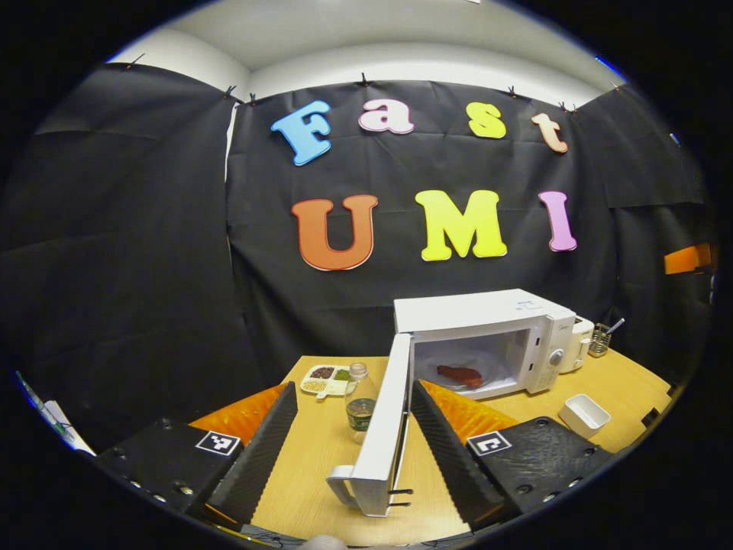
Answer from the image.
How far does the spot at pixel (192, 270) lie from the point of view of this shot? The camera sees the spot at pixel (192, 270) at a depth of 62 cm.
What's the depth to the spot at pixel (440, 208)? The spot at pixel (440, 208) appears at a camera distance of 81 cm.
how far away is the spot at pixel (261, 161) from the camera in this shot The spot at pixel (261, 161) sits 76 cm from the camera.
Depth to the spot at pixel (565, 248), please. The spot at pixel (565, 248) has a depth from the camera of 75 cm.
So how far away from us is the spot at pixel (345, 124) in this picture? Measured from the camera, the spot at pixel (345, 124) is 77 cm away.
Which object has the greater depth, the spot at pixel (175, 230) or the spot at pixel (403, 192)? In terms of distance to the camera, between the spot at pixel (175, 230) and the spot at pixel (403, 192) the larger belongs to the spot at pixel (403, 192).
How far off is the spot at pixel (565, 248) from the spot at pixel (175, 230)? The direct distance between the spot at pixel (175, 230) and the spot at pixel (565, 248) works out to 141 cm.
